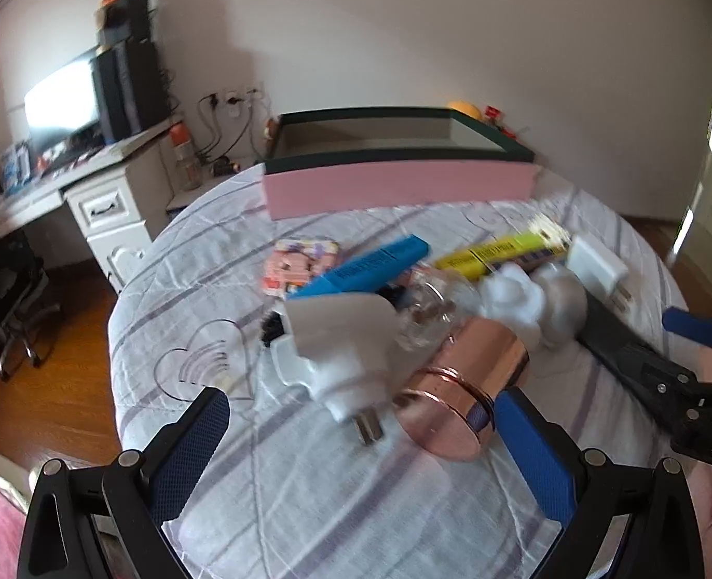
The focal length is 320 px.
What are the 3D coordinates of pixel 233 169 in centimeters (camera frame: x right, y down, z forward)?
(-47.7, -47.2, 112.5)

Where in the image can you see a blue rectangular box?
(367,270)

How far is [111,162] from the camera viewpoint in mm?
688

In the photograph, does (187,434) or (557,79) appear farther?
(557,79)

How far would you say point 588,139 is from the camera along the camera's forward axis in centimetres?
133.7

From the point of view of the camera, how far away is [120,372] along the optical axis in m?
0.162

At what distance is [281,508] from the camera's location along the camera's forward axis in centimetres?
11.0

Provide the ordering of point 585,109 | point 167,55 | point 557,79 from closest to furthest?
point 167,55 < point 557,79 < point 585,109

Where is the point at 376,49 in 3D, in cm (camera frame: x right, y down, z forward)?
(8.1, -98.1, 103.6)

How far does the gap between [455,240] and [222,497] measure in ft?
0.797

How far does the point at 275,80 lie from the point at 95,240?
0.920m

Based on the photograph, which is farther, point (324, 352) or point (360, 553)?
point (324, 352)

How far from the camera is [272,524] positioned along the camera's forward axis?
10.4 centimetres

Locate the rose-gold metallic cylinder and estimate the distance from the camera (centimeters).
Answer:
[463, 397], 11.6 centimeters

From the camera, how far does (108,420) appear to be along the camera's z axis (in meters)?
0.796

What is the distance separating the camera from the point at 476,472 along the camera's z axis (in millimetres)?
117

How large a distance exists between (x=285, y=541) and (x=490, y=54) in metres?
1.637

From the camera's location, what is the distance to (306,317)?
0.137 metres

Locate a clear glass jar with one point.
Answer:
(432, 309)

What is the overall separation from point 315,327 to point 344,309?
0.65 inches

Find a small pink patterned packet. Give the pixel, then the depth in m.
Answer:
(299, 262), 0.209 m
